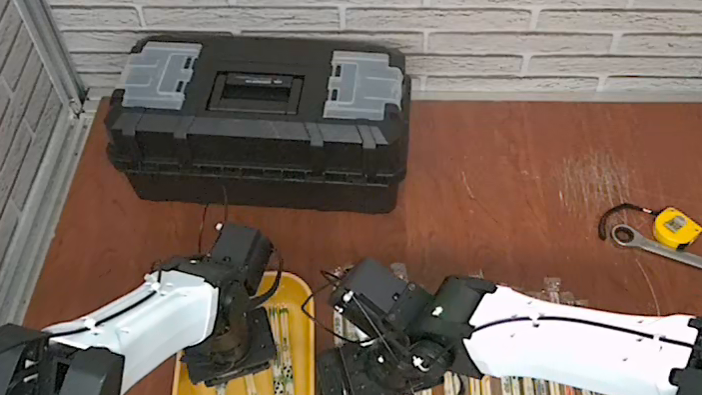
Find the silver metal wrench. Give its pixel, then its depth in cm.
(628, 237), 105.3 cm
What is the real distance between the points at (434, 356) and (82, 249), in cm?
64.5
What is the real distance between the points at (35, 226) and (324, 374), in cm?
60.9
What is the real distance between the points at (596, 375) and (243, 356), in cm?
42.5
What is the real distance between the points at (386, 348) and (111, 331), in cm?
28.5
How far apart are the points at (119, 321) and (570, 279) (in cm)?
65.6
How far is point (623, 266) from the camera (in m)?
1.03
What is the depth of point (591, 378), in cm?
54.4
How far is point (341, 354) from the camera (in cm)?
76.0
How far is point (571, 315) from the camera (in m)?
0.57
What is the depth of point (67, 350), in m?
0.50
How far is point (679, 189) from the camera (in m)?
1.12
